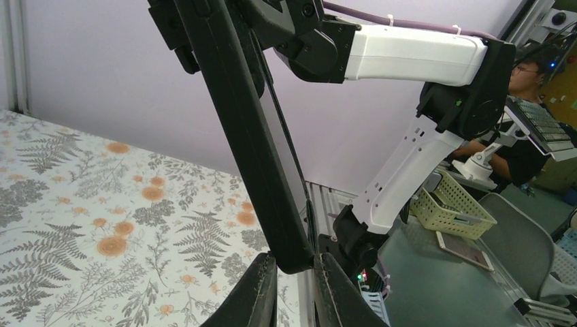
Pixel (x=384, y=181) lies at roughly 460mm from the camera.
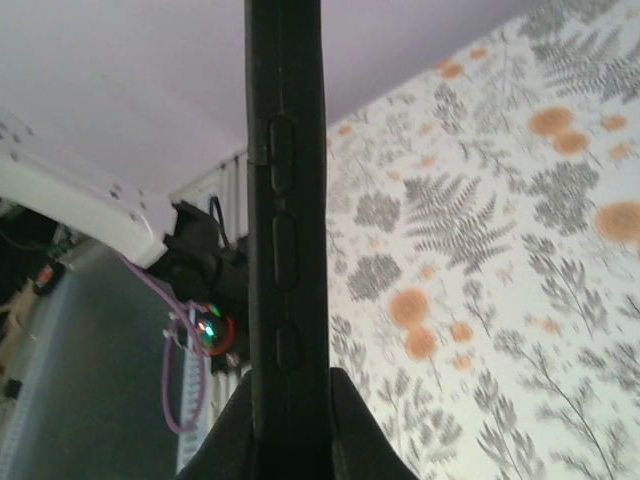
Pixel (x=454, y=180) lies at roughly 492mm from the camera.
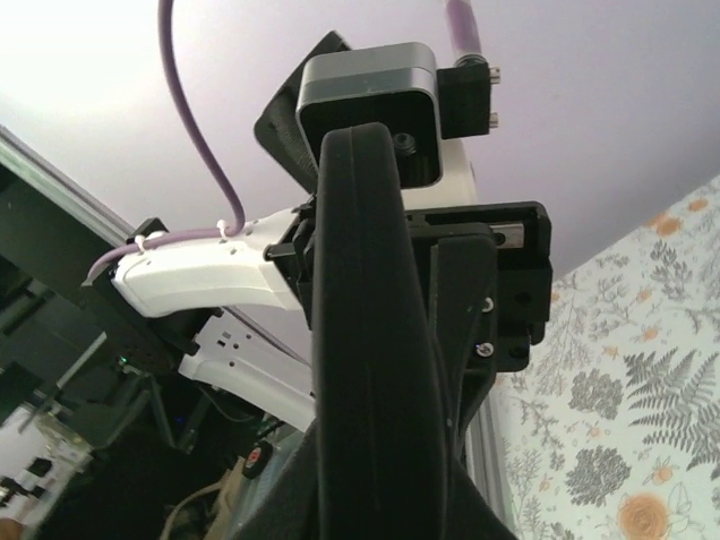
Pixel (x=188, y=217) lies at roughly 770mm from the camera.
